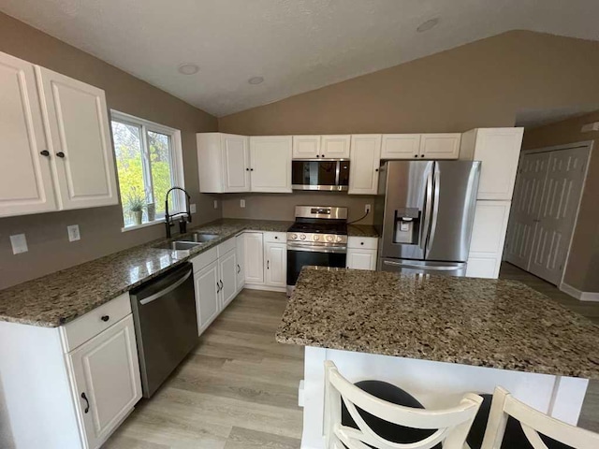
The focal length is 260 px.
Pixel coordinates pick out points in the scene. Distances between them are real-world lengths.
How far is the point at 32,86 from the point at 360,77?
10.7 ft

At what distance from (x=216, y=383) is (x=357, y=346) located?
1.50 metres

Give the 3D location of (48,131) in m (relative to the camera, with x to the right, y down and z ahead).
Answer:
(-1.33, -0.49, 1.36)

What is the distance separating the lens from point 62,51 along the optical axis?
66.5 inches

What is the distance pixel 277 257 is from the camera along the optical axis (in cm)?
334

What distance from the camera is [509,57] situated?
306 cm

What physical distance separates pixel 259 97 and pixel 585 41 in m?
3.81

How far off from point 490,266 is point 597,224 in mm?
1662

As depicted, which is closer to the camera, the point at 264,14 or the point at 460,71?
the point at 264,14

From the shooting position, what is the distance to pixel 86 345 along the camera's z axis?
4.22 feet

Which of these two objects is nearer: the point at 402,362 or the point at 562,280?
the point at 402,362

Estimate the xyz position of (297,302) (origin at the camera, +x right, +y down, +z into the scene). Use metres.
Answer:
(-0.01, 0.40, 1.30)

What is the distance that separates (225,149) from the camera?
10.8ft

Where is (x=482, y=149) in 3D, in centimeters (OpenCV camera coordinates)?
(192, -79, 269)

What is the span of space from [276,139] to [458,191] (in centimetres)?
222

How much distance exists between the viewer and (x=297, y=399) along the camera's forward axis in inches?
71.9

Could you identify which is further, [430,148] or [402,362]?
[430,148]

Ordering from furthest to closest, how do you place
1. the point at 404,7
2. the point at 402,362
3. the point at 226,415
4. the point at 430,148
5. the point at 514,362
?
the point at 430,148 → the point at 404,7 → the point at 226,415 → the point at 402,362 → the point at 514,362

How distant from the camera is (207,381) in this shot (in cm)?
197

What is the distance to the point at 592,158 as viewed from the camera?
329 cm

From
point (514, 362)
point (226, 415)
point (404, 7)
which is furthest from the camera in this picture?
point (404, 7)

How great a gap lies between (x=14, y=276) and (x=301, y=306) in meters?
1.69

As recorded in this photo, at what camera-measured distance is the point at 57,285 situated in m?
1.51
